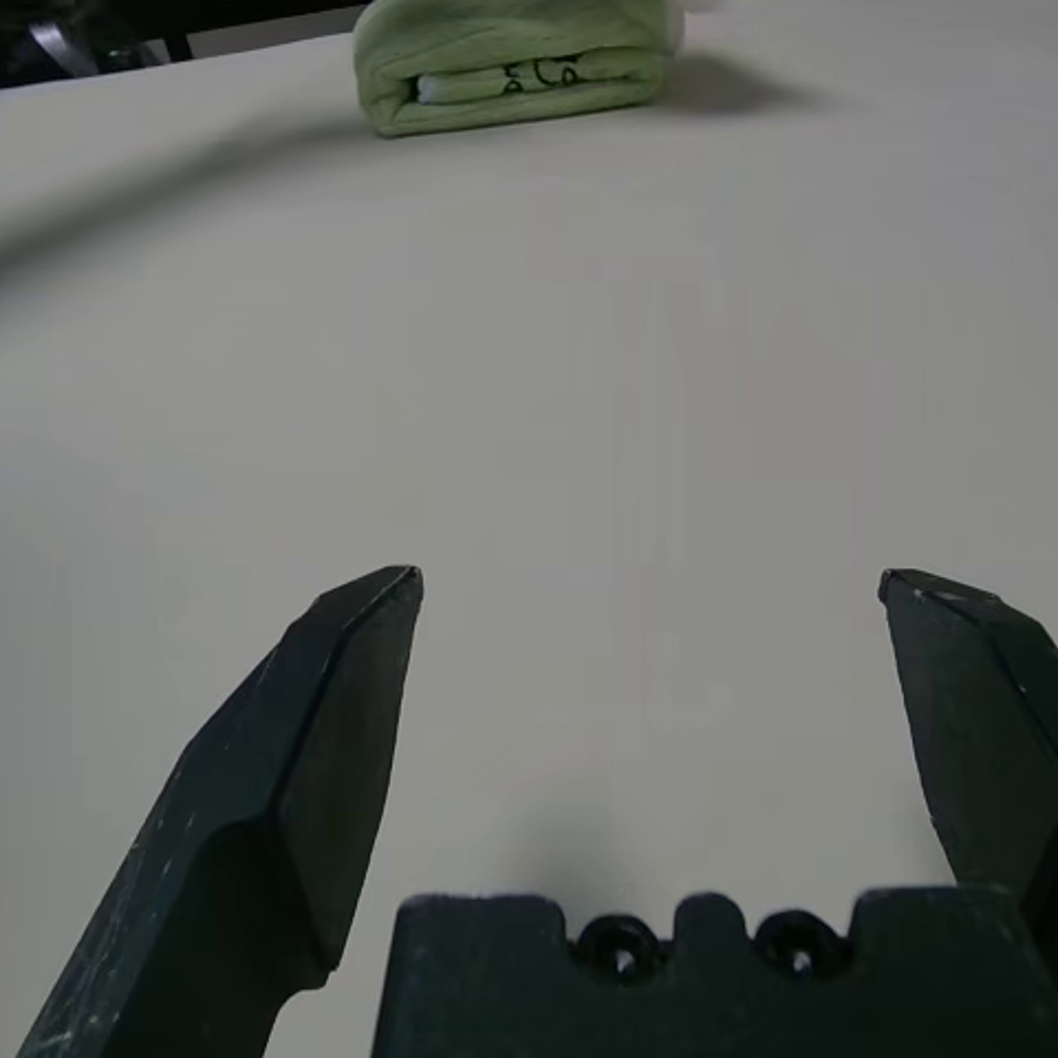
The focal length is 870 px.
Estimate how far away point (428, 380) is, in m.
0.276
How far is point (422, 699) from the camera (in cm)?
18.6
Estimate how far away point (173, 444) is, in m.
0.260
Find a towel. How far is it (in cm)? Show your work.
Location: (444, 65)
Opposite edges: (355, 68), (662, 68)
Apparent size = 662 - 355 = 307 px
Real size ≈ 16.3 cm
Distance from the camera = focal length * real size / apparent size = 870 * 16.3 / 307 = 46.2 cm
